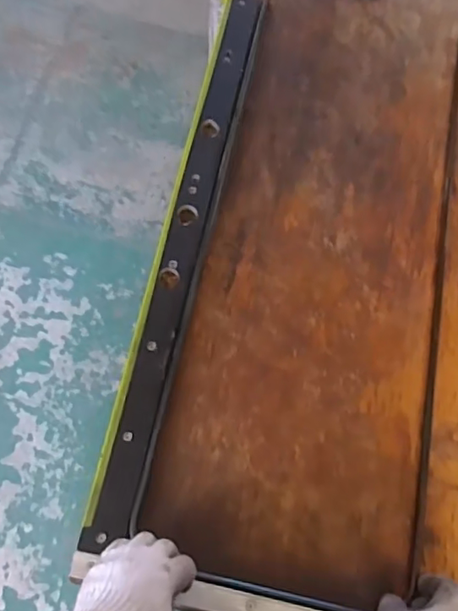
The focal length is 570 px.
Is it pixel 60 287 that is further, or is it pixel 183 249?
pixel 60 287

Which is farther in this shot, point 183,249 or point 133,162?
point 133,162

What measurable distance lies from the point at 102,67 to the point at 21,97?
27.6 centimetres

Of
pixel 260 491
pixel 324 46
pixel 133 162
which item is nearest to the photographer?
pixel 260 491

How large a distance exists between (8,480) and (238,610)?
914 millimetres

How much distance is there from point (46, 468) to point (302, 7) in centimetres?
111.4

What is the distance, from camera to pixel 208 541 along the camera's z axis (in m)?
0.625

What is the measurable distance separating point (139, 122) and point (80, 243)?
0.448 m

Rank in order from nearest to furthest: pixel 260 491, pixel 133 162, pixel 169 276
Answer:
1. pixel 260 491
2. pixel 169 276
3. pixel 133 162

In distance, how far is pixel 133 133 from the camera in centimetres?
179.4

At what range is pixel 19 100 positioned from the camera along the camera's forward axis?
1.815m

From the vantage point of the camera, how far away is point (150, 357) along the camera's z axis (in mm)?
707

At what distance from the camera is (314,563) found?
0.629m

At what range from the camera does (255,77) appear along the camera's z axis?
3.004 feet

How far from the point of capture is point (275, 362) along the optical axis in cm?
73.7

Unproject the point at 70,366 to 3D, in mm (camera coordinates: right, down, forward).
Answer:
(-419, 161, 1460)

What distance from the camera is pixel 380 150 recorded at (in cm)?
88.2

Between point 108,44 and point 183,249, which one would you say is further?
point 108,44

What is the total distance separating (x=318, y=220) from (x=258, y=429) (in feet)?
1.036

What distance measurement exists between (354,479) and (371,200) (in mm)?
398

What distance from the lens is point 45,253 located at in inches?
63.00

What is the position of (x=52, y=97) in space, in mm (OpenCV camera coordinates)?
(-561, -656, 1826)

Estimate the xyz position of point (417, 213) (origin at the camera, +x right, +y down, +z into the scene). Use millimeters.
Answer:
(266, -128, 845)
